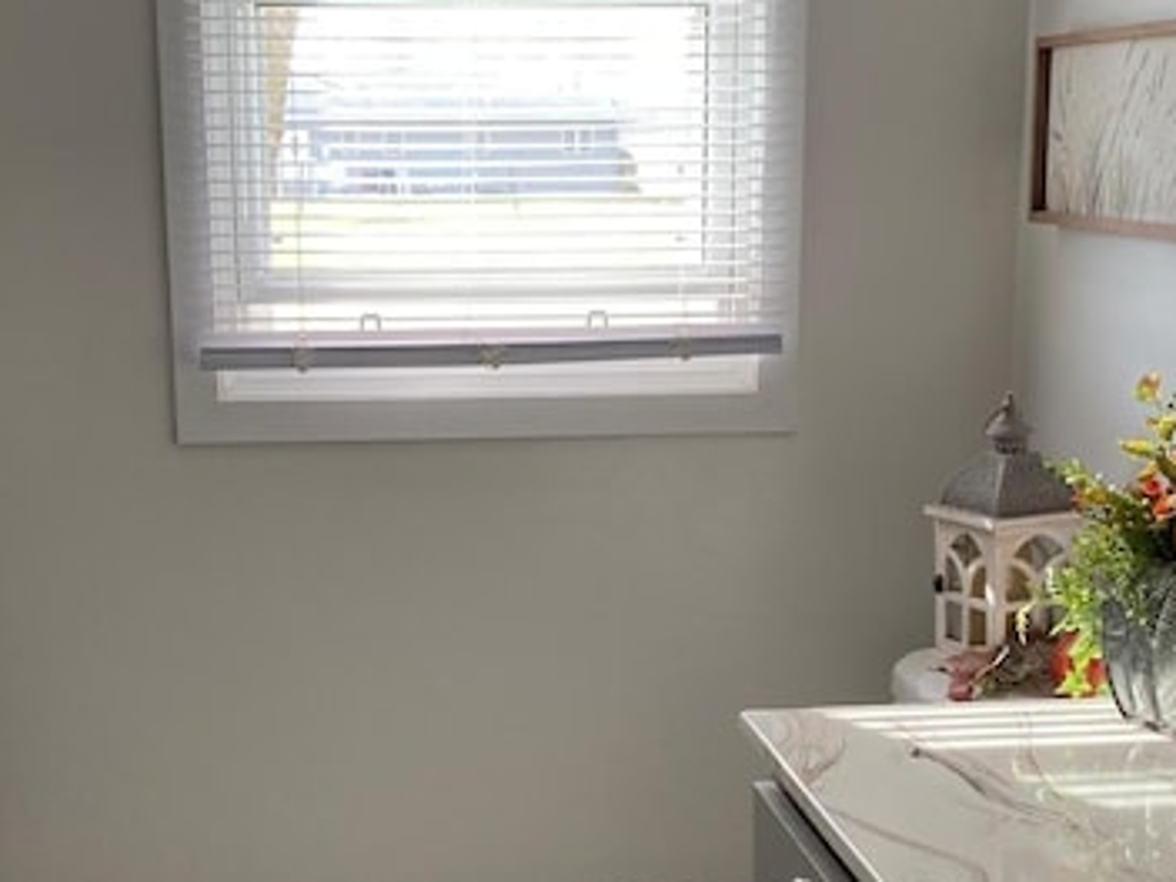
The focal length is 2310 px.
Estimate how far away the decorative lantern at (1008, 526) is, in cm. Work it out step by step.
Edge pixels: (1059, 470), (936, 643)
Actual size ≈ 24.6 cm
Size in the image = √((1059 - 936)² + (643 - 470)²) = 212 px
Distance from the camera = focal length · actual size / size in the image = 2310 · 24.6 / 212 = 268.0 cm
